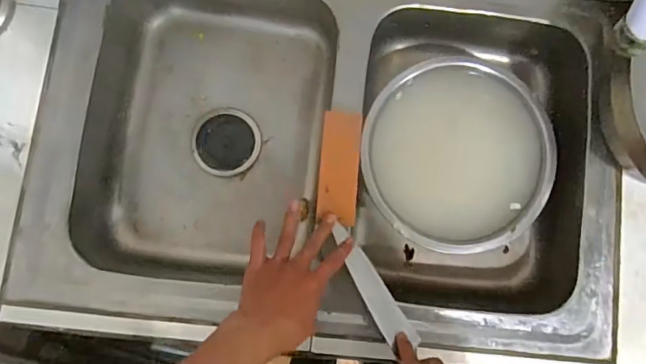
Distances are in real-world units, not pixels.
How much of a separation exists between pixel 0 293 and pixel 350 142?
46.6cm

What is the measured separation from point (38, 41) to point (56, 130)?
11.8cm

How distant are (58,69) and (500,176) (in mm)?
621

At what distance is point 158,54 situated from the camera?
76.8 centimetres

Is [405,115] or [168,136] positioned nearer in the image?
[405,115]

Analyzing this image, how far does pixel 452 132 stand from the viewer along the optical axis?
0.71 m

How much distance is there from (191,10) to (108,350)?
71.4 centimetres

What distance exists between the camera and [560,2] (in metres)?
0.66

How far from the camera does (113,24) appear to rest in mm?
685

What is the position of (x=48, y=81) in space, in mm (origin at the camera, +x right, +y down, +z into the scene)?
(-352, -132, 660)

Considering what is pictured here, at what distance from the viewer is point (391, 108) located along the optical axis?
0.70 meters

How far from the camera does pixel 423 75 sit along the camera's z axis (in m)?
0.70

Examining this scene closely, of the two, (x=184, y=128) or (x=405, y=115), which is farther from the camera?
(x=184, y=128)

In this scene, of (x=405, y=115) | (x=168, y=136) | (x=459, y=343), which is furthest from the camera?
(x=168, y=136)

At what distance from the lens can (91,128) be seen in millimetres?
683

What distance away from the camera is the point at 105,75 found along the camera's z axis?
27.30 inches

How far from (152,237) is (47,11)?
0.33 meters

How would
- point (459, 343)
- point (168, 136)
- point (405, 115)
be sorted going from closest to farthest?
point (459, 343), point (405, 115), point (168, 136)

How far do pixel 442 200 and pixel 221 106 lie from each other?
377mm

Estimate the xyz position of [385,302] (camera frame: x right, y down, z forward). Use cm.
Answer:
(7.8, 14.8, 61.6)

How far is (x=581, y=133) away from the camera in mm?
668

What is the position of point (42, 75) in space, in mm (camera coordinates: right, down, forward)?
(-360, -138, 659)

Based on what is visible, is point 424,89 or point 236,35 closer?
point 424,89
